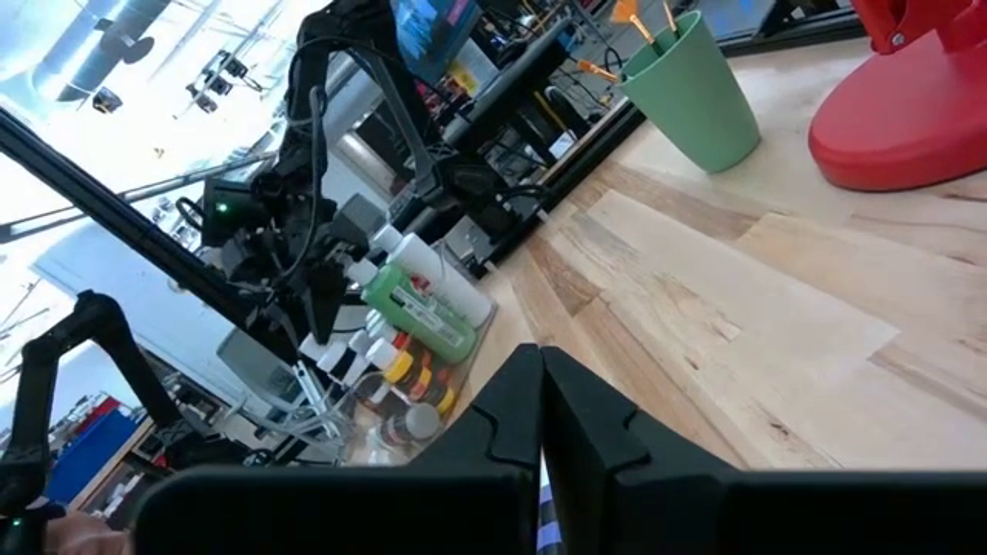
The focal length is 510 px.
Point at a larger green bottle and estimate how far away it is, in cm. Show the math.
Position in the image: (412, 310)
Opposite edges: (354, 262), (467, 355)
Span in pixels = √((467 − 354)² + (355 − 262)²) = 146 px
True span ≈ 16.9 cm
Distance = focal length × true span / span in pixels = 510 × 16.9 / 146 = 59.0 cm
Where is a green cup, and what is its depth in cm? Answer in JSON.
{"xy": [680, 85], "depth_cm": 40.7}
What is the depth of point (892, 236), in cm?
27.9
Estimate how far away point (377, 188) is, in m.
4.465
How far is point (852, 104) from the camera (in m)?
0.342
